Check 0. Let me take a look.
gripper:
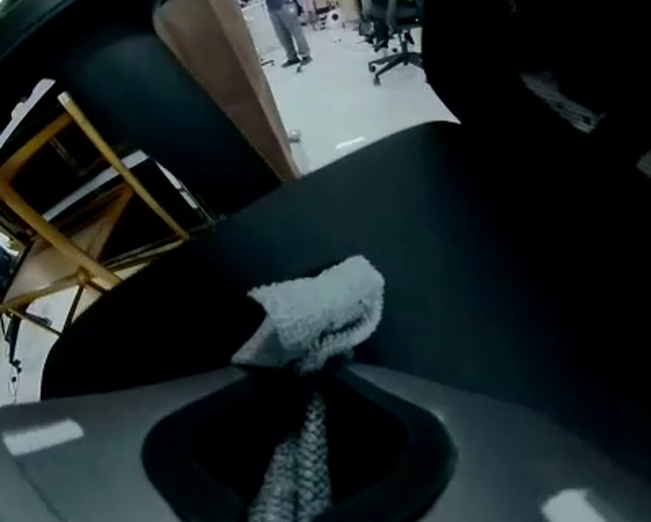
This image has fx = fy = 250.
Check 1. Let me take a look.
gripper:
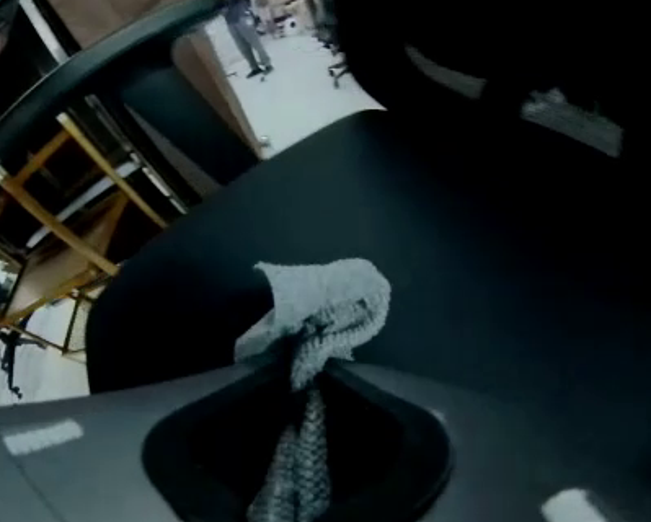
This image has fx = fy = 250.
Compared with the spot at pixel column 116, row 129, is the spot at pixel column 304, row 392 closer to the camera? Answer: Yes.
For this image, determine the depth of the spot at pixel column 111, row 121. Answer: About 44 cm.
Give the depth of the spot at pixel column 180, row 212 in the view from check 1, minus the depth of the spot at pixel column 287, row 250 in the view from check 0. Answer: 58 cm.
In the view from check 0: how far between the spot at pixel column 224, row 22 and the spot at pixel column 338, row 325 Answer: About 61 cm.
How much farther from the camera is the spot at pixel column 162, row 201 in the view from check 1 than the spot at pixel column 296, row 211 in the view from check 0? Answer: 51 cm.
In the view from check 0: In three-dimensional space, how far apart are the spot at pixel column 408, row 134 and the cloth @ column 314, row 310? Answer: About 17 cm.
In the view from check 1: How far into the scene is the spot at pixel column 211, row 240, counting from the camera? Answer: About 21 cm.
